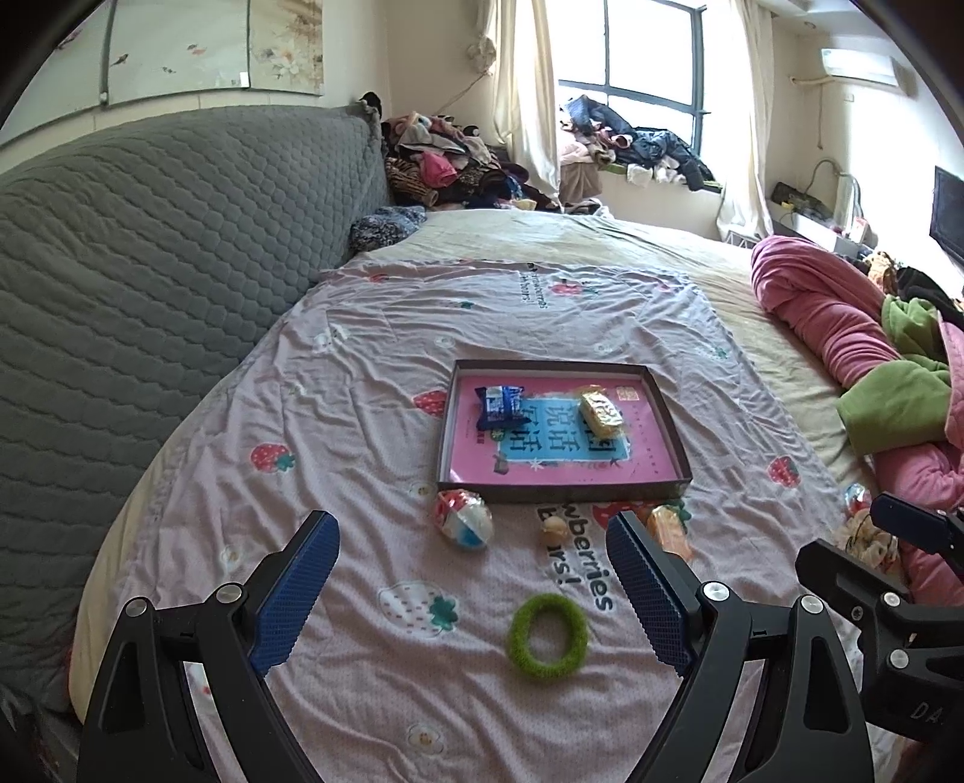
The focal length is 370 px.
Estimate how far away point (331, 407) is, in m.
0.531
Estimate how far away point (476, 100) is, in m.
1.841
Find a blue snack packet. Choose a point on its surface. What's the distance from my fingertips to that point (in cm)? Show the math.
Where the fingertips would meet: at (475, 509), depth ≈ 13.1 cm
Blue snack packet: at (500, 400), depth ≈ 50.0 cm
Forward = object depth - fingertip depth = 50.0 - 13.1 = 36.9 cm
Right of the fingertips ≈ 3.2 cm
Down from the fingertips ≈ -5.1 cm
Straight-line distance = √(forward² + right² + down²) = √(36.9² + 3.2² + (-5.1)²) = 37.4 cm
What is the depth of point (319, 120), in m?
0.954
